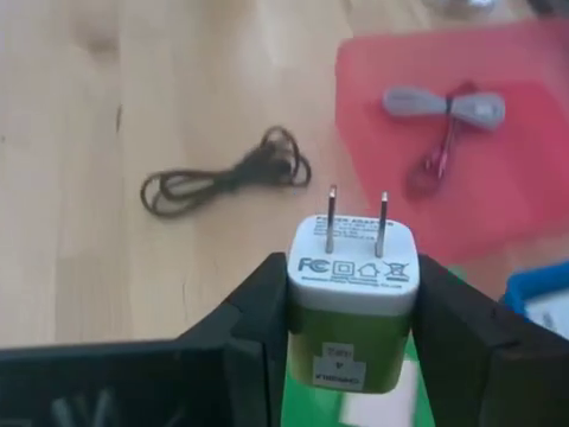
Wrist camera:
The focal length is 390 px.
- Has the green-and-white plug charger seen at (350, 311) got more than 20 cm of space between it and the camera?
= nope
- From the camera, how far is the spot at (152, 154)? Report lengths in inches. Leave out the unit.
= 13.0
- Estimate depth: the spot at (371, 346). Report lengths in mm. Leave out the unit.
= 94
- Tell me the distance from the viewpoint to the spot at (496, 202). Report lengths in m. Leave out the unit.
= 0.321
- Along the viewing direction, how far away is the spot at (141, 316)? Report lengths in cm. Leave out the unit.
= 26.9
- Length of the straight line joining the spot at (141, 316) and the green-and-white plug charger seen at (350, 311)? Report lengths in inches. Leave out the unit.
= 8.5
